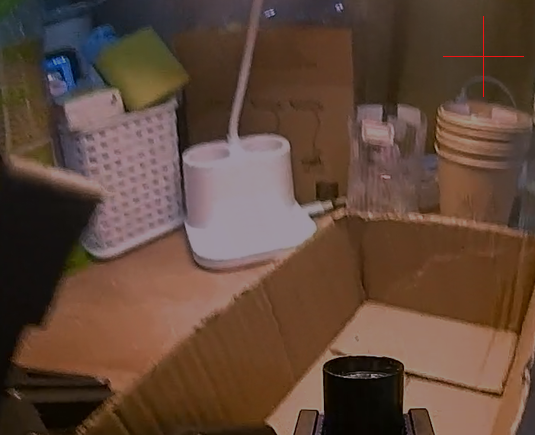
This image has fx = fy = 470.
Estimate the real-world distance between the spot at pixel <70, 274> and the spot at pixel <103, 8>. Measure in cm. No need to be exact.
34

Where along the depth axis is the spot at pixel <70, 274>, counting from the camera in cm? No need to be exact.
38

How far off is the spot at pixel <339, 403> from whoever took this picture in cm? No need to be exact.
10

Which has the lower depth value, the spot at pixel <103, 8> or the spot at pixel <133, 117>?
spot at pixel <133, 117>

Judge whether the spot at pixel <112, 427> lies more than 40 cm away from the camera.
no

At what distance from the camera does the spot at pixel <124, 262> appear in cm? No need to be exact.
39

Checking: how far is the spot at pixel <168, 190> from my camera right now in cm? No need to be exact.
41

